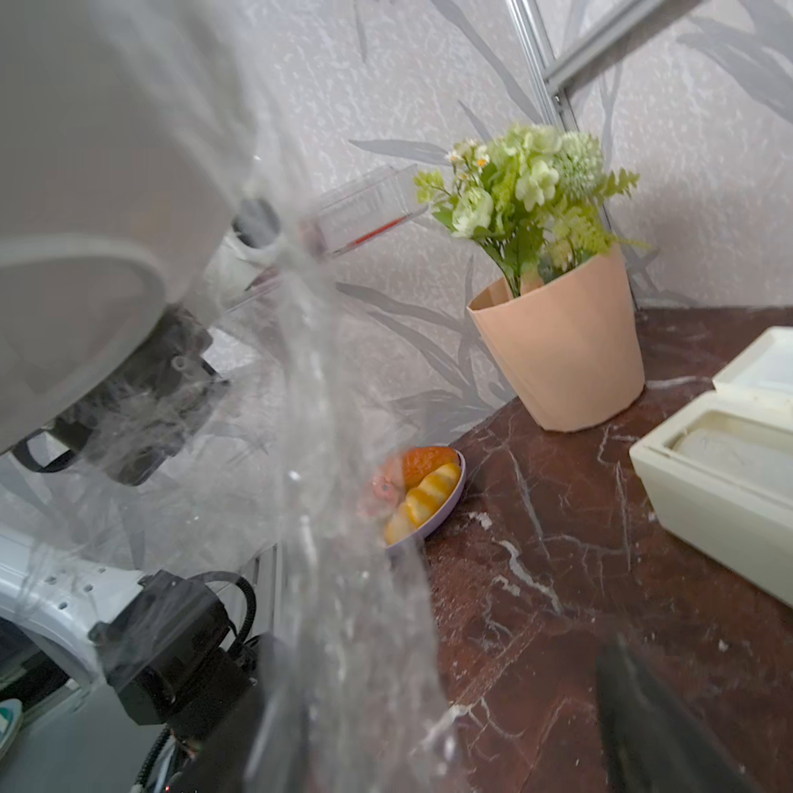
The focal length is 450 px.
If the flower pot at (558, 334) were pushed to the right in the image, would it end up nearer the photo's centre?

no

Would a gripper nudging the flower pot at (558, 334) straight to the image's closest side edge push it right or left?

right

